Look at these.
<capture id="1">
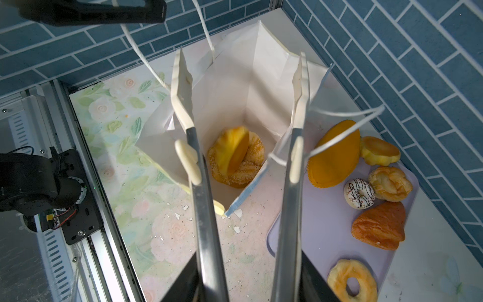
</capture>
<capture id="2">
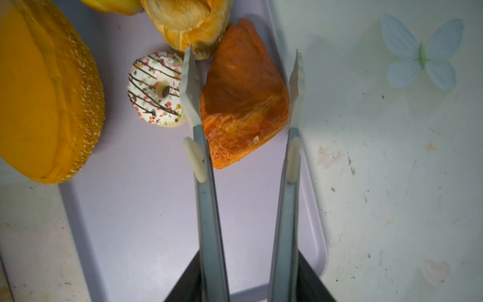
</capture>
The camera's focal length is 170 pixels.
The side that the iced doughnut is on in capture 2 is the left.
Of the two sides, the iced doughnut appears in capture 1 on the right.
